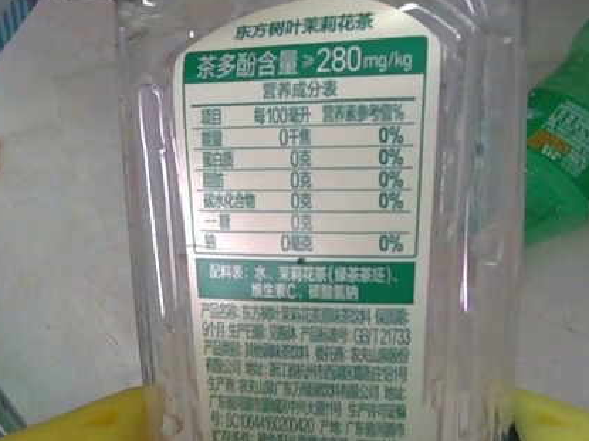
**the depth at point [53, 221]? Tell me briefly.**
The z-distance from the camera to point [53, 221] is 43.5 cm.

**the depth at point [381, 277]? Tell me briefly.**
In this image, the depth of point [381, 277] is roughly 7.0 cm.

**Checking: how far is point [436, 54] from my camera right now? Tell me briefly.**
Point [436, 54] has a depth from the camera of 6.7 cm.

